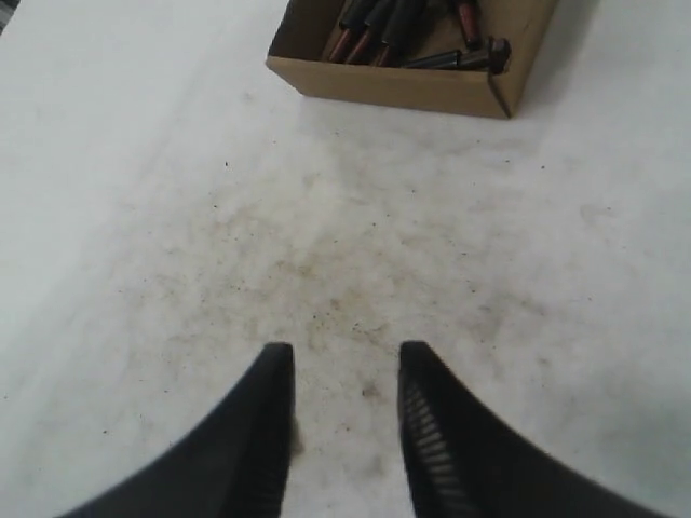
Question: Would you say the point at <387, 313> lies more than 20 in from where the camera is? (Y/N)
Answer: N

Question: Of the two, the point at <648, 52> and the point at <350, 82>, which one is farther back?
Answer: That would be the point at <350, 82>.

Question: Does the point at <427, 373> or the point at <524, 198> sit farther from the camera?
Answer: The point at <524, 198> is further.

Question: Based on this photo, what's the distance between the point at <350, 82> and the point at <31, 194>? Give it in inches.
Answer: 13.6 in

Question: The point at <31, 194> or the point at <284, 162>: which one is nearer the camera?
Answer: The point at <284, 162> sits closer.

